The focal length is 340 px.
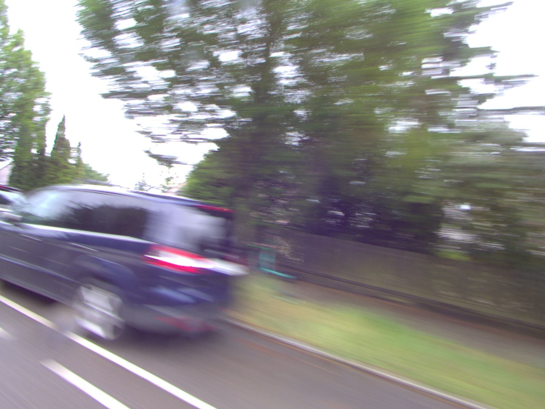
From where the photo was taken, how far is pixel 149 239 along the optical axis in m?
3.54

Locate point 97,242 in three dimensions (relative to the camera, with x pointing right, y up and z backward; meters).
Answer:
(-1.99, -0.41, -3.75)

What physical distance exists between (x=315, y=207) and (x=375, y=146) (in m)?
3.20

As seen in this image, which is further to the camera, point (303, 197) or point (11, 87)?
point (11, 87)

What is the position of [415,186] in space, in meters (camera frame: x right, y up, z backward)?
(3.45, 0.40, -8.27)

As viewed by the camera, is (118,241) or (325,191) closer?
(118,241)

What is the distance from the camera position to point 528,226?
7.24m

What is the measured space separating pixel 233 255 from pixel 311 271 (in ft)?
18.5

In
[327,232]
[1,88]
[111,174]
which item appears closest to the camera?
[327,232]

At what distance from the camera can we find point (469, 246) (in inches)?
344

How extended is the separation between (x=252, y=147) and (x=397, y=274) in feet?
16.4

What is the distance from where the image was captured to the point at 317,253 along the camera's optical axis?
9405mm

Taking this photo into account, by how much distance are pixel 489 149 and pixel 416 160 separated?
69.9 inches

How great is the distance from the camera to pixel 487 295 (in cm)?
749

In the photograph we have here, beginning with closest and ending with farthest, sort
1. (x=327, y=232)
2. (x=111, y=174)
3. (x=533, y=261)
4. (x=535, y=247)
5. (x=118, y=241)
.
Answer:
(x=118, y=241), (x=533, y=261), (x=535, y=247), (x=327, y=232), (x=111, y=174)

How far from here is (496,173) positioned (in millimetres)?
6362

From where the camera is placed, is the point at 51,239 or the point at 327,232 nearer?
the point at 51,239

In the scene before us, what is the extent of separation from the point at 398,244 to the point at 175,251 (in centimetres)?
708

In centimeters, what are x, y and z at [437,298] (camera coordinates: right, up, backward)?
(387, -211, -796)

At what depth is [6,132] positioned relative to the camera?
43.1 feet

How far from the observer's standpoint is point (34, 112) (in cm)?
1474

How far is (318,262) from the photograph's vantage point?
9.45 metres

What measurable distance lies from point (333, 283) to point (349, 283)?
41 cm
